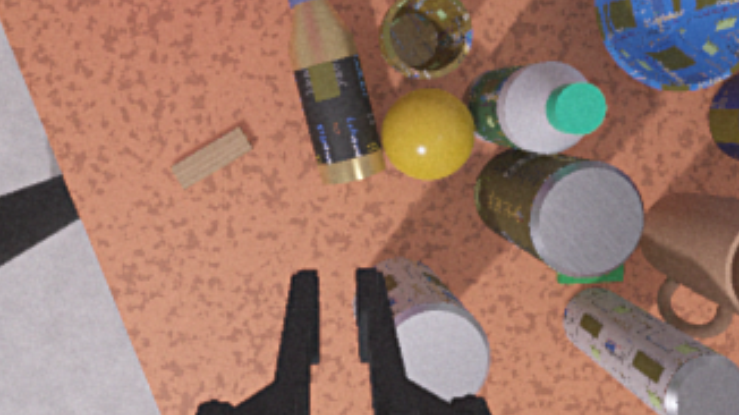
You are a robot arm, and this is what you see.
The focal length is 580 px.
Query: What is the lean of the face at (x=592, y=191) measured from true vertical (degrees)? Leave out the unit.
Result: 90
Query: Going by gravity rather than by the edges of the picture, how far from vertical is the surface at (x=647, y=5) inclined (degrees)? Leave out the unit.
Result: 90
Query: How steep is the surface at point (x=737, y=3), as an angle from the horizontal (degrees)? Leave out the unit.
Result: 54
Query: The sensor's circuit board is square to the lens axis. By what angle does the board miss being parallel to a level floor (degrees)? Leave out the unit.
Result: 14
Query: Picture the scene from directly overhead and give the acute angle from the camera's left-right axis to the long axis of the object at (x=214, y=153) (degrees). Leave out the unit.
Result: 30
